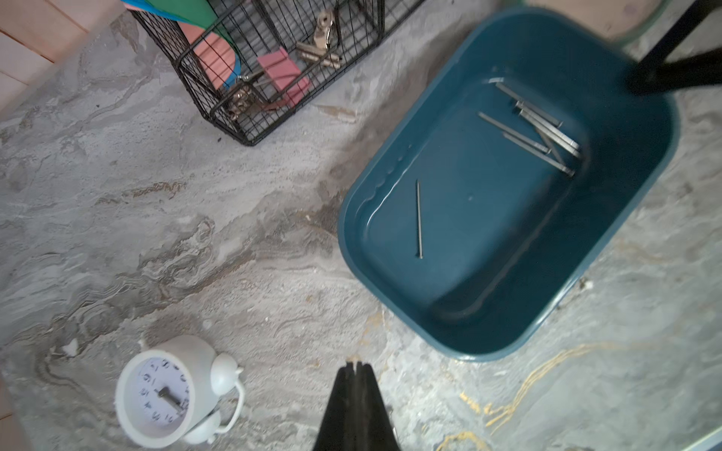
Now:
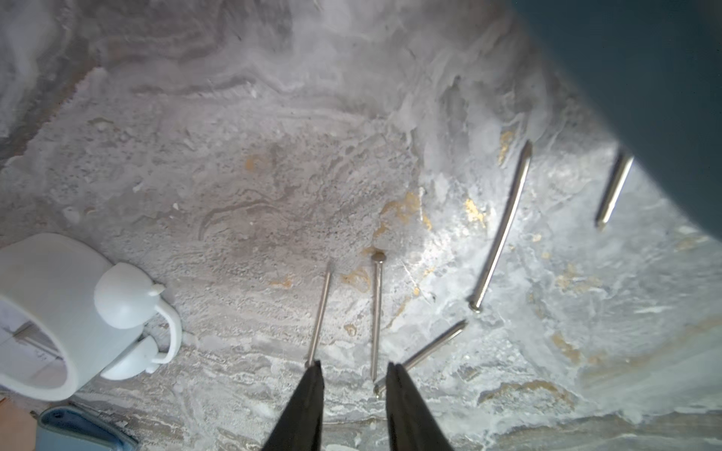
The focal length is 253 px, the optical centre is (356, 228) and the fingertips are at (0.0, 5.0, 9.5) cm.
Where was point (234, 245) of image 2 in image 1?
[292, 340]
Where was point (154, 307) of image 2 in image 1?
[234, 382]
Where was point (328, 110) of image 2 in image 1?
[344, 278]
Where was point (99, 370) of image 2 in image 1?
[188, 429]
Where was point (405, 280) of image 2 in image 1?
[379, 359]
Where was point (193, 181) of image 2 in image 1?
[279, 306]
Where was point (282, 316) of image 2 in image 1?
[310, 387]
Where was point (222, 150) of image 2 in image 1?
[297, 292]
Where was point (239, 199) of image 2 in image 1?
[299, 315]
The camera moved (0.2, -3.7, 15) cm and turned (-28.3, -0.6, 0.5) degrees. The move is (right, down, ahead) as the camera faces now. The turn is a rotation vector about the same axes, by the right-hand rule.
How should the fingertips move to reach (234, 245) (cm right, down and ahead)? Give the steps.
Match in image 1: (292, 340)
Lens distortion: small
With the camera's turn undone = (292, 340) rotated by (28.3, 0.6, -0.5) degrees = (300, 209)
Disparity in x = 300 - 234 = 66 px
Pixels from centre = 300 - 356 = -56 px
Depth = (focal length * move right - pixels from centre * move ahead) / disparity = (253 * 0.2 - (-56) * 15) / 66 = (50.6 - (-840)) / 66 = 890.6 / 66 = 13.5 cm
Right of the camera = (x - centre x) * depth / focal length = (234 - 356) * 13.5 / 253 = -6.5 cm
Down from the camera = (y - centre y) * depth / focal length = (245 - 228) * 13.5 / 253 = 0.9 cm
From the fingertips = (right, down, depth) - fingertips = (-6.5, 0.9, 13.5) - (0.0, 5.0, 9.5) = (-6.5, -4.1, 4.0) cm
Would closing now pinch that exact spot? no
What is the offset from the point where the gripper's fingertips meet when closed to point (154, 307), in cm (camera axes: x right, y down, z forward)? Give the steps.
Match in image 1: (234, 382)
Lens distortion: small
With the camera's turn undone = (234, 382) rotated by (28.3, 0.6, -0.5) degrees = (255, 242)
Disparity in x = 255 - 154 = 101 px
Pixels from centre = 255 - 356 = -101 px
Depth = (focal length * move right - pixels from centre * move ahead) / disparity = (253 * 0.2 - (-101) * 15) / 101 = (50.6 - (-1515)) / 101 = 1565.6 / 101 = 15.5 cm
Right of the camera: about -12.4 cm
Down from the camera: about 4.5 cm
From the fingertips = (right, down, depth) - fingertips = (-12.4, 4.5, 15.5) - (0.0, 5.0, 9.5) = (-12.4, -0.5, 6.0) cm
Would closing now pinch that exact spot? no
